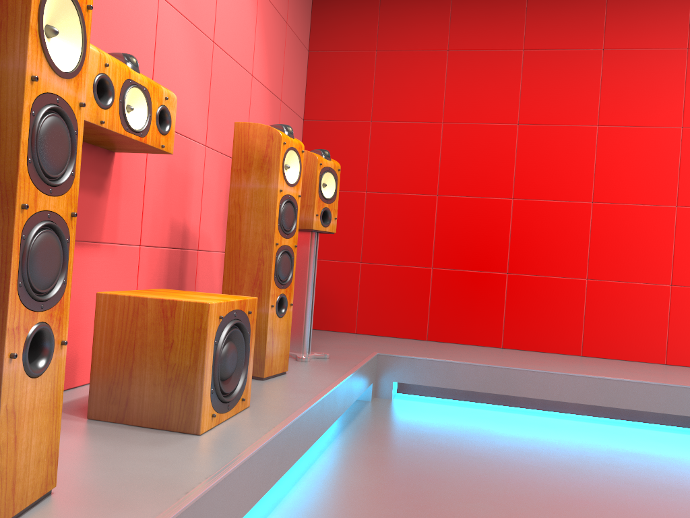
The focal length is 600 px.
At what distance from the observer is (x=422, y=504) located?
1.89 metres

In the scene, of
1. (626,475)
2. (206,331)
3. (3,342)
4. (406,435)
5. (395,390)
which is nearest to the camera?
(3,342)

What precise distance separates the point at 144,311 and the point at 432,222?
2.74m

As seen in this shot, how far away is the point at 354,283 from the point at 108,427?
8.86ft

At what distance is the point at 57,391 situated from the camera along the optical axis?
3.80 ft

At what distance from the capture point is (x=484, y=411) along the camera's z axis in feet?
10.5

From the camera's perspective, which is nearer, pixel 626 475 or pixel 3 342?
pixel 3 342

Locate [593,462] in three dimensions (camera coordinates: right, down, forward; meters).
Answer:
(1.02, 0.84, 2.46)

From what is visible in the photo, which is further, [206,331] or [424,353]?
[424,353]

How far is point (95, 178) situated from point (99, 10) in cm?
56

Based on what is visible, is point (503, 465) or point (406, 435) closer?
point (503, 465)

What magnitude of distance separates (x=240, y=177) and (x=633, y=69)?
281cm

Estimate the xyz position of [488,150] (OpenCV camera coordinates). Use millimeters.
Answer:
(966, -730, 4033)

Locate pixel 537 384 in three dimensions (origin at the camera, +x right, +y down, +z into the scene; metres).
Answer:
(1.02, 0.66, 3.17)

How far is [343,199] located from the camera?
4.24 meters

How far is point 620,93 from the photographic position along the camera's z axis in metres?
3.86

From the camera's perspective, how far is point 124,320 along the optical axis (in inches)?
65.7

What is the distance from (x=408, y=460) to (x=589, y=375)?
1313mm

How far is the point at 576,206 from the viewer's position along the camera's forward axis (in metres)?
3.90

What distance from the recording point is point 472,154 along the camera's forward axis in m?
4.06

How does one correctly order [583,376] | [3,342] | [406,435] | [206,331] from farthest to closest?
[583,376]
[406,435]
[206,331]
[3,342]

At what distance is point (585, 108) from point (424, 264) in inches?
57.4

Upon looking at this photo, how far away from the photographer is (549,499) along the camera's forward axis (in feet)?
6.60
